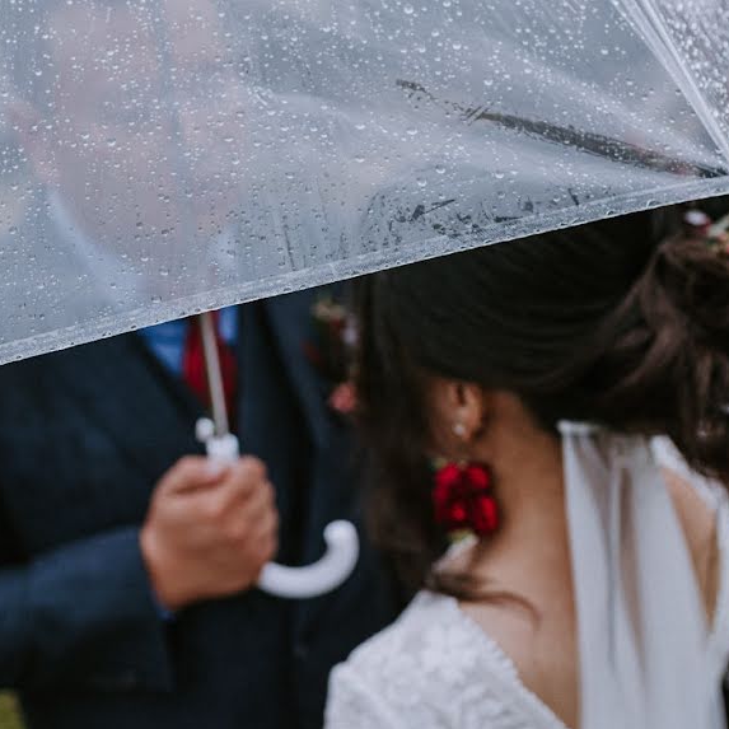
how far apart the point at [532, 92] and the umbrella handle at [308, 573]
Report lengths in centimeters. 44.2
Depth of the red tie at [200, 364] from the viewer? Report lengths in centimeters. 125.4
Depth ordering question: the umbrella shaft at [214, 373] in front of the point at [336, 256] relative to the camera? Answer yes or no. No
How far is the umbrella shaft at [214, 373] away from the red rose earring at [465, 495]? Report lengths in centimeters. 19.0
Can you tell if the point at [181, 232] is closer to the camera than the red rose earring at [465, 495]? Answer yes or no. Yes
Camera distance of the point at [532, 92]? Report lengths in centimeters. 91.9
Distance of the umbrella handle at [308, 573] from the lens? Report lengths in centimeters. 123.9
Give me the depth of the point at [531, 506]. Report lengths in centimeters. 110.0
